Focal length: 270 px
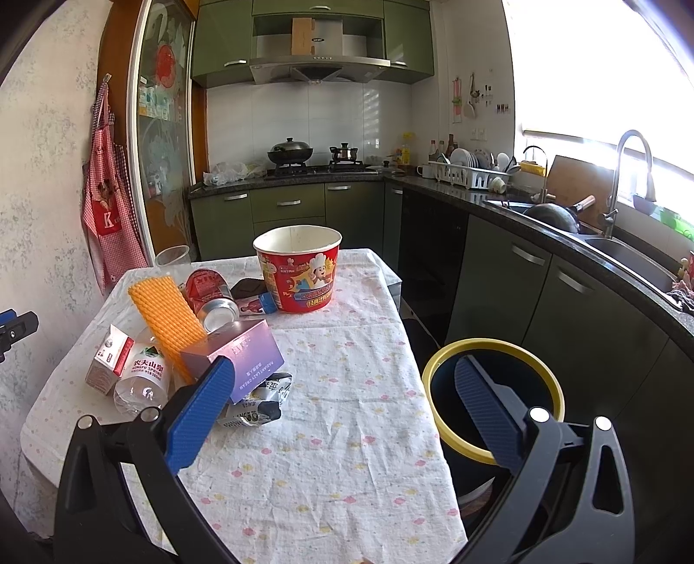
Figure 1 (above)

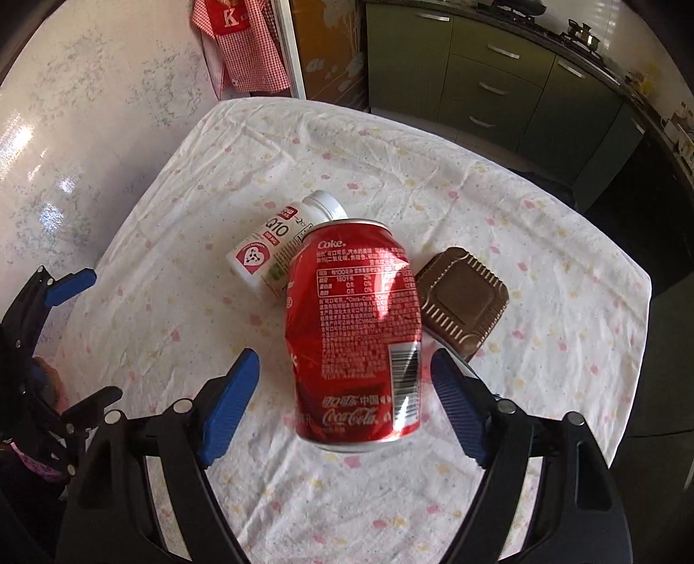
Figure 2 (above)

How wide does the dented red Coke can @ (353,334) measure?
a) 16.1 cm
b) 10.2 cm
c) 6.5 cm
c) 6.5 cm
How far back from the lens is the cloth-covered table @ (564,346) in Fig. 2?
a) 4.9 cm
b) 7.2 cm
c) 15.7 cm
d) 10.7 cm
c) 15.7 cm
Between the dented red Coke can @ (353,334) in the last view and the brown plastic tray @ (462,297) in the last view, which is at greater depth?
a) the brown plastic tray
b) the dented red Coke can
a) the brown plastic tray
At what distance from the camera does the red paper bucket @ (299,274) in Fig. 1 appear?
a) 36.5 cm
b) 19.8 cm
a) 36.5 cm
